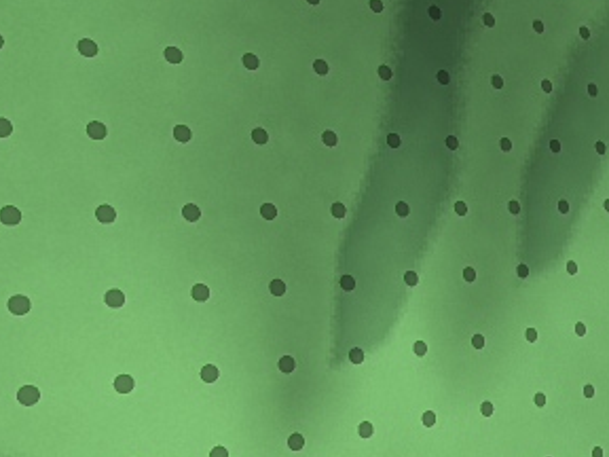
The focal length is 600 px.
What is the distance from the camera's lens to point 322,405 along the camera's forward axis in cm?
12.8

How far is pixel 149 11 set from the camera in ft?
0.449

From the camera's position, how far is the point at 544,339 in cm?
15.3

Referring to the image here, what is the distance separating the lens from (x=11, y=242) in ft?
0.379

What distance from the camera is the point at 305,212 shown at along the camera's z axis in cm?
13.8

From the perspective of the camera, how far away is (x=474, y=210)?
154 mm

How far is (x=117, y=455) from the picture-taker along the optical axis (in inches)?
4.37

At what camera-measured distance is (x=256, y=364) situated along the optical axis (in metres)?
0.125

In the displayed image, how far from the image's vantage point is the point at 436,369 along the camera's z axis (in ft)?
0.458
